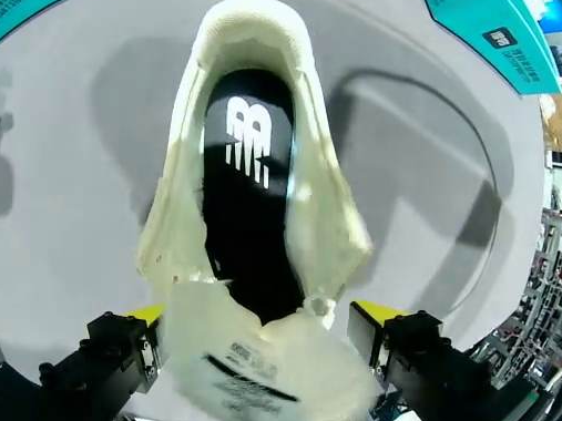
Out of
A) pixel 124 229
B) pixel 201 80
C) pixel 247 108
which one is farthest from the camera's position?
pixel 124 229

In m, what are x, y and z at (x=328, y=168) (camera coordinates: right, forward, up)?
(0.023, 0.112, 0.020)

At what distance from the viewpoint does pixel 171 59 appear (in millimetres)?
158

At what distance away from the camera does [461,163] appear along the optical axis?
0.24m

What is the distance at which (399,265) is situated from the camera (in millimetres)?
238

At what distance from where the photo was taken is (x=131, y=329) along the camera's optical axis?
6.4cm

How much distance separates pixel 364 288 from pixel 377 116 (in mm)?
177

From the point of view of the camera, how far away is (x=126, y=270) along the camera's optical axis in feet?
0.58

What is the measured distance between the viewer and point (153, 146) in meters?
0.17

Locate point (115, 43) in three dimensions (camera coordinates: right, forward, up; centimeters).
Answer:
(-15.4, 14.0, 16.4)

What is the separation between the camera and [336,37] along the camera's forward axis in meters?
0.18

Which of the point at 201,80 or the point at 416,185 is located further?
the point at 416,185

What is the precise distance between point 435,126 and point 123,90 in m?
0.33

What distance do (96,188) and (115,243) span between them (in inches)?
2.08

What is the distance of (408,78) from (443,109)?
0.07 meters

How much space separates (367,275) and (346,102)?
0.17m

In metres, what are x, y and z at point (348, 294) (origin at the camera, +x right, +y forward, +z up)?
(0.072, 0.229, -0.087)

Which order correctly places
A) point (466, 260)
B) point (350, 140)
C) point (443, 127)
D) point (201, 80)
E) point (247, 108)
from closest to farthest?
1. point (201, 80)
2. point (247, 108)
3. point (350, 140)
4. point (443, 127)
5. point (466, 260)

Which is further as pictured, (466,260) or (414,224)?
(466,260)

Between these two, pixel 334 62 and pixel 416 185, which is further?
pixel 416 185

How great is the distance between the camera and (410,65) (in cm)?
20.4

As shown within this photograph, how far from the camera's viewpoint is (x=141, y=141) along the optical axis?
0.542 feet
